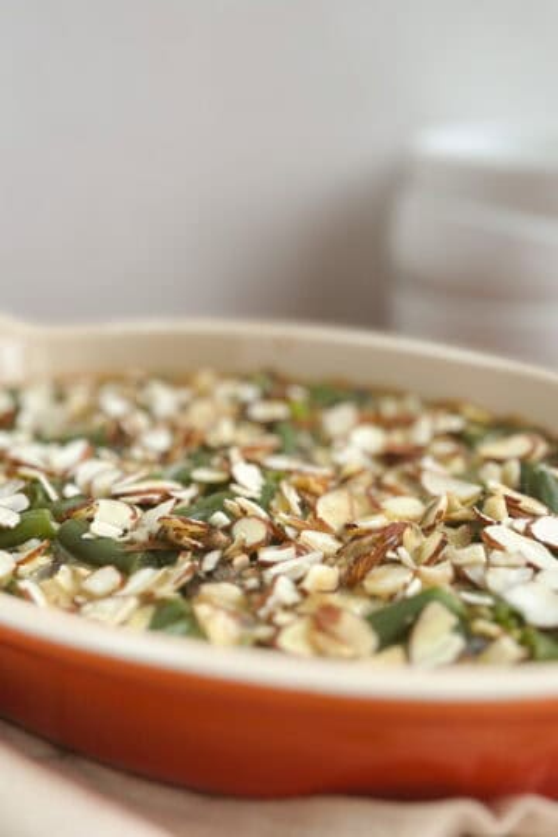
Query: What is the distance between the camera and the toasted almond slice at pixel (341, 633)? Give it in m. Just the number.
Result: 0.491
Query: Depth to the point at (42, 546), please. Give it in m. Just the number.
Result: 0.558
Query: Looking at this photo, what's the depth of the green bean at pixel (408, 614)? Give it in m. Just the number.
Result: 0.498
